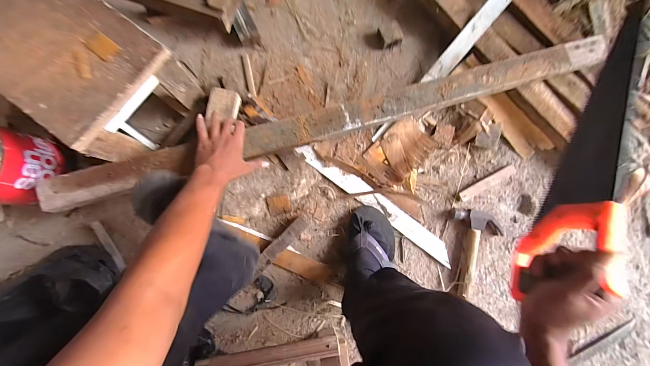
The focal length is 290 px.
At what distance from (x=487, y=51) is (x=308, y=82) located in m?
0.441

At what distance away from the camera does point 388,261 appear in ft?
2.152

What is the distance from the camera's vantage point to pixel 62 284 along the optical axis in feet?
1.892

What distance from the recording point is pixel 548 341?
32.5 centimetres

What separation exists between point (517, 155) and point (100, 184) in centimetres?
96.1

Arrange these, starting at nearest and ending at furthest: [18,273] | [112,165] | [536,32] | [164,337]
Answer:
[164,337] < [112,165] < [18,273] < [536,32]

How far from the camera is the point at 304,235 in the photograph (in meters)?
0.700

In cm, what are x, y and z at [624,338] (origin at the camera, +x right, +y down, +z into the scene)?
(74.5, 38.7, 71.1)

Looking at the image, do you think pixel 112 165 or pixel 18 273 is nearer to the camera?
pixel 112 165

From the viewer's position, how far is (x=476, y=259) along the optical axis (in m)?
0.703

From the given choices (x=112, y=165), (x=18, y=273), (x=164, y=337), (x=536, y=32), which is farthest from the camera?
(x=536, y=32)

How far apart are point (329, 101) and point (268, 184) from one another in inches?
9.95

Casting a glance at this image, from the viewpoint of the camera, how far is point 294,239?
0.695m

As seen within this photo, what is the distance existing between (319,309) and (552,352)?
459 mm

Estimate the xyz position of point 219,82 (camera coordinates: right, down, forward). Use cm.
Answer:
(-24.9, -23.7, 67.3)

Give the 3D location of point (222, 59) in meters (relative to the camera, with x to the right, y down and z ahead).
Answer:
(-0.257, -0.310, 0.721)

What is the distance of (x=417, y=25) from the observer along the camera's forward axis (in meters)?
0.734

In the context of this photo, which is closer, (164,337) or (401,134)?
(164,337)

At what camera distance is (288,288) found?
0.681 m

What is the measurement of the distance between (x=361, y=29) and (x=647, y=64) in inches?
29.97

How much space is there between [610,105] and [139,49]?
69.6 cm

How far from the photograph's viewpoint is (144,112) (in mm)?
685

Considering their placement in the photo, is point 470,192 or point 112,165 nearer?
point 112,165
